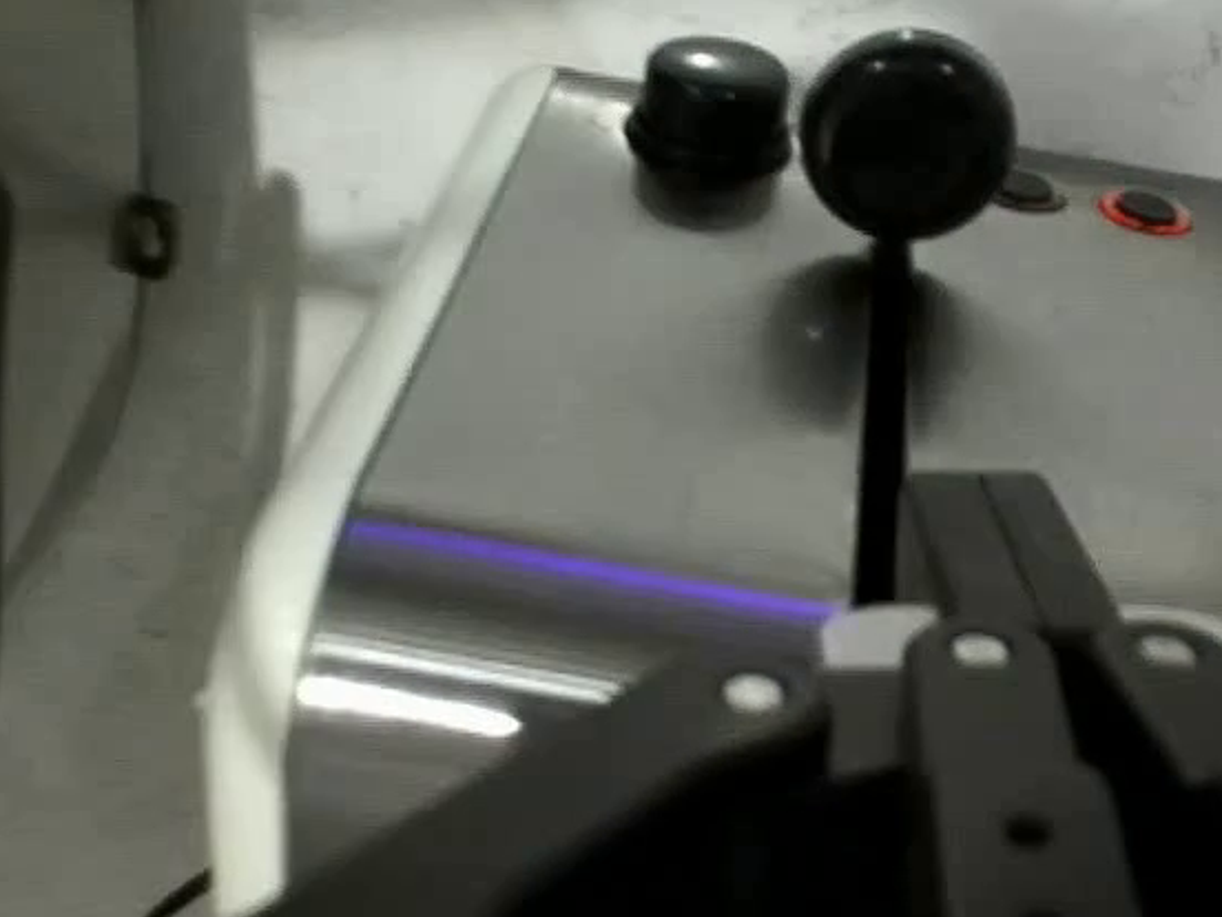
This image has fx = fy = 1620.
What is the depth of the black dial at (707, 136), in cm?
26.7
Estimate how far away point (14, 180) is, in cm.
25.7
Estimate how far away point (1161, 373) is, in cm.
24.6
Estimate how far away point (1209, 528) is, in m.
0.22
